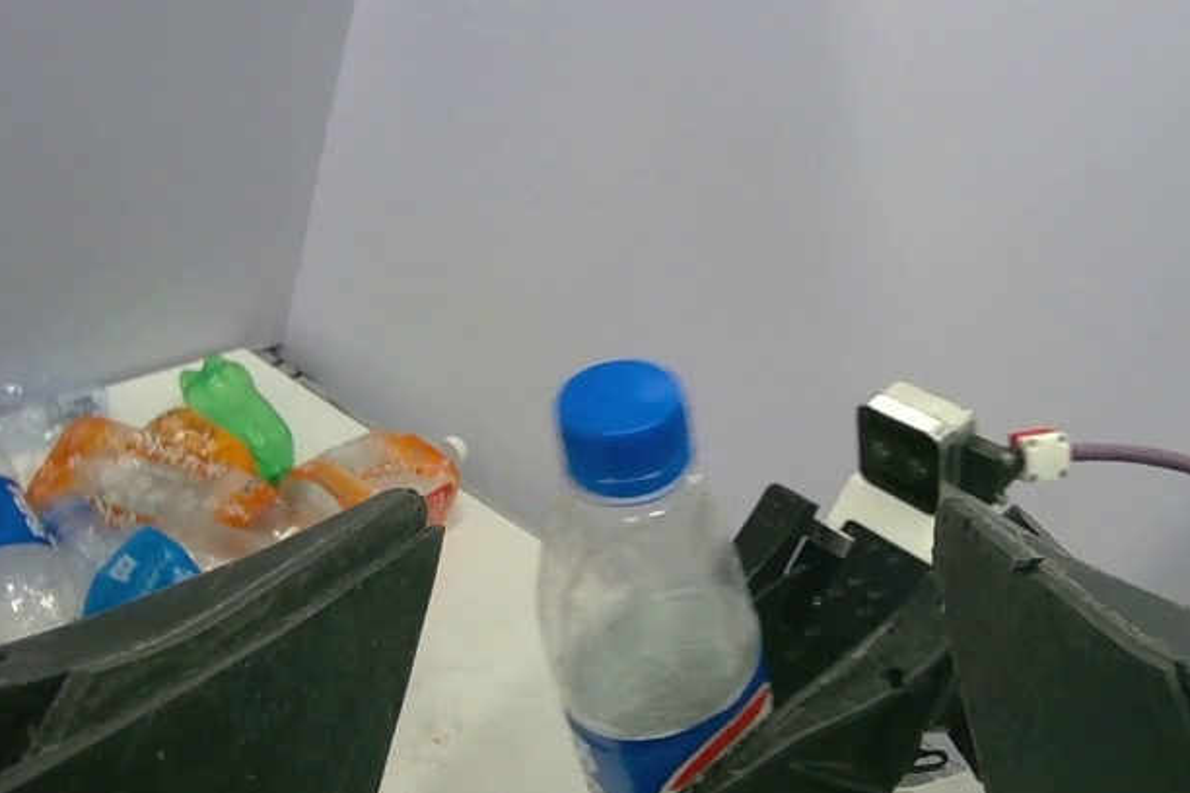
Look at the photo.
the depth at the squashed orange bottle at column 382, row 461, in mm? Maybe 765 mm.
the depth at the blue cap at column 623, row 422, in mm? Maybe 187 mm.
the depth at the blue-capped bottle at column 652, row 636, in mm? Maybe 209 mm.
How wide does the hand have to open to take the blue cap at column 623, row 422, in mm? I'd say 28 mm.
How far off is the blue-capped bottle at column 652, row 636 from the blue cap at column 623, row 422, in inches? Best guess: 2.3 in.
